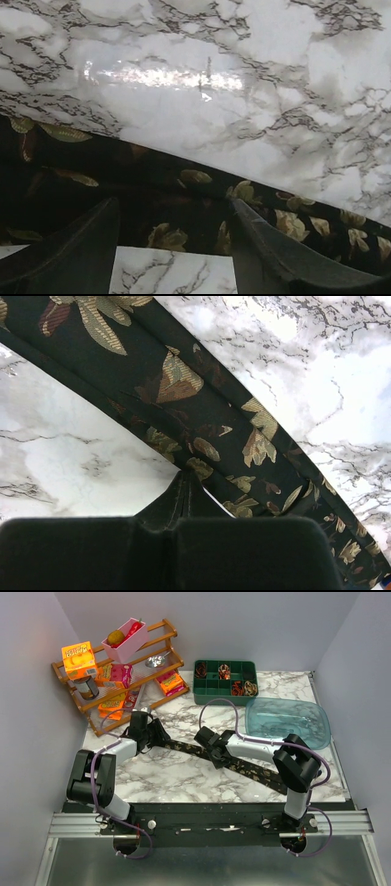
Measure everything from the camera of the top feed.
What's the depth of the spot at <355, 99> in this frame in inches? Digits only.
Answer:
10.0
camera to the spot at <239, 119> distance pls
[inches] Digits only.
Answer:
7.9
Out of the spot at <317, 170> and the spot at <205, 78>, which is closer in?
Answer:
spot at <205, 78>
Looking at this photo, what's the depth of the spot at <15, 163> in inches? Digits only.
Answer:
5.5
